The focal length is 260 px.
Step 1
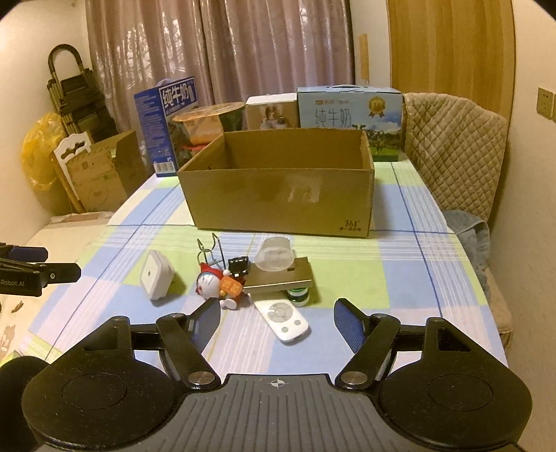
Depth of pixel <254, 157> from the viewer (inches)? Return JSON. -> {"estimate_in": 23.6}
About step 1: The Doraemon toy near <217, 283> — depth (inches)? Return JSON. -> {"estimate_in": 13.4}
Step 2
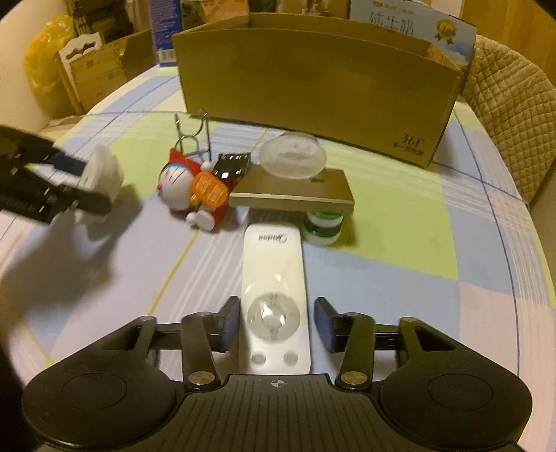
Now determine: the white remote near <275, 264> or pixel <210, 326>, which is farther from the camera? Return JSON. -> {"estimate": "white remote near <275, 264>"}
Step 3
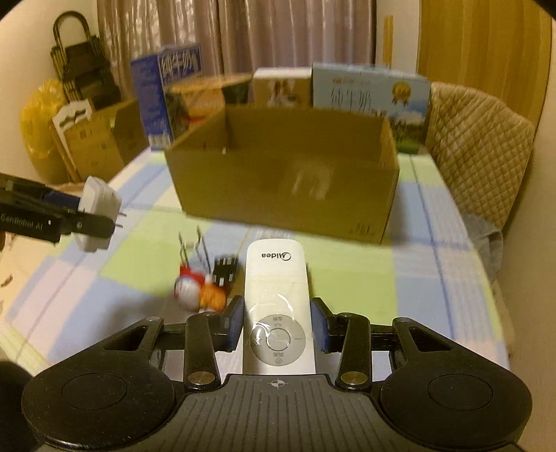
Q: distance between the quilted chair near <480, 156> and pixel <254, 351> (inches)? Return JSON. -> {"estimate_in": 32.0}
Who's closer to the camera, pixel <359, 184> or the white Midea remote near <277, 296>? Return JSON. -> {"estimate": "white Midea remote near <277, 296>"}
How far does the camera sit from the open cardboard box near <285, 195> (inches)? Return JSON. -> {"estimate_in": 13.6}
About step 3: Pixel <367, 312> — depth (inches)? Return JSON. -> {"estimate_in": 11.3}
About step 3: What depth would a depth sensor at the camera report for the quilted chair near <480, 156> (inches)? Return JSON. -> {"estimate_in": 22.3}
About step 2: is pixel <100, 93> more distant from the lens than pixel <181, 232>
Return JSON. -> {"estimate": true}
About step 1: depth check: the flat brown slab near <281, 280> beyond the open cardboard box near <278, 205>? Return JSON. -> {"estimate": false}
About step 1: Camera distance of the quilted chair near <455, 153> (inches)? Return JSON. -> {"estimate_in": 25.9}
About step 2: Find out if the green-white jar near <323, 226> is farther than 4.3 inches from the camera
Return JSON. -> {"estimate": true}
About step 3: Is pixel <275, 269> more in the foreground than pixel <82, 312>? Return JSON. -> {"estimate": true}
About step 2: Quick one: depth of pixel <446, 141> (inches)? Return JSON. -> {"estimate_in": 12.2}
